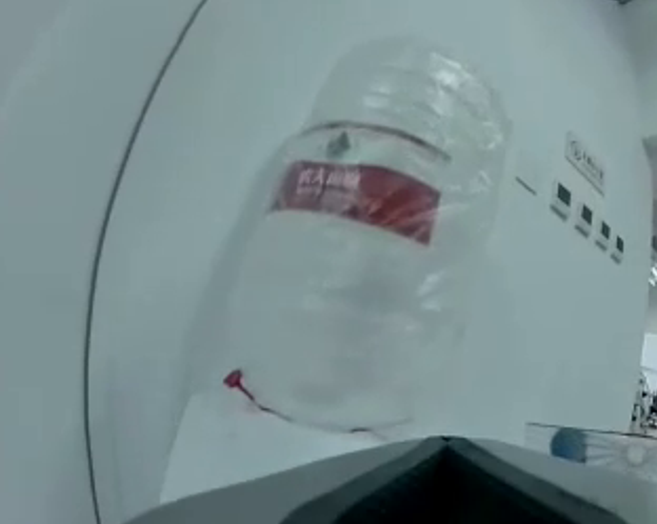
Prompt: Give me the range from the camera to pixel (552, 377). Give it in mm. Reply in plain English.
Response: The depth of pixel (552, 377) is 635 mm.

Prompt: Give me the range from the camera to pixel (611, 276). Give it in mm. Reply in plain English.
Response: The depth of pixel (611, 276) is 760 mm.

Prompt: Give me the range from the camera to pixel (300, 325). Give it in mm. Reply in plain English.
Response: The depth of pixel (300, 325) is 274 mm.

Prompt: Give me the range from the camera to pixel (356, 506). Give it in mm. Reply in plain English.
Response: The depth of pixel (356, 506) is 60 mm.

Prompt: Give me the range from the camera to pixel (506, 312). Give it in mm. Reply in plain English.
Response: The depth of pixel (506, 312) is 601 mm.

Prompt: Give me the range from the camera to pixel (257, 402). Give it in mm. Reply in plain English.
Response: The depth of pixel (257, 402) is 307 mm.

